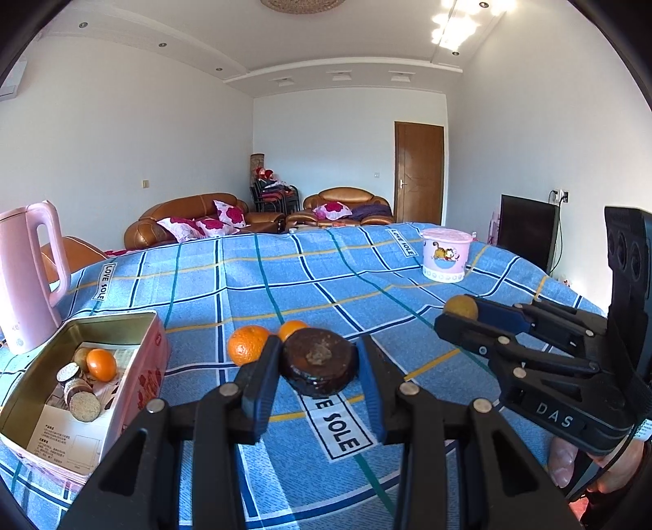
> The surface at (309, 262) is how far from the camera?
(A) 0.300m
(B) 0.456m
B
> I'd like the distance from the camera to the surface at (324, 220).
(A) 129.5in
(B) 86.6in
A
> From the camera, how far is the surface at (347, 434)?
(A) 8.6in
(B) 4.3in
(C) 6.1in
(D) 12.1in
C
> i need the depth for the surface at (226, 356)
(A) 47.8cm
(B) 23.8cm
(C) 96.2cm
B
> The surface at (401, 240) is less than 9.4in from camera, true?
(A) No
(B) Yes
A
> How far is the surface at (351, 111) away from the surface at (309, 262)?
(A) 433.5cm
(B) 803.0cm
A
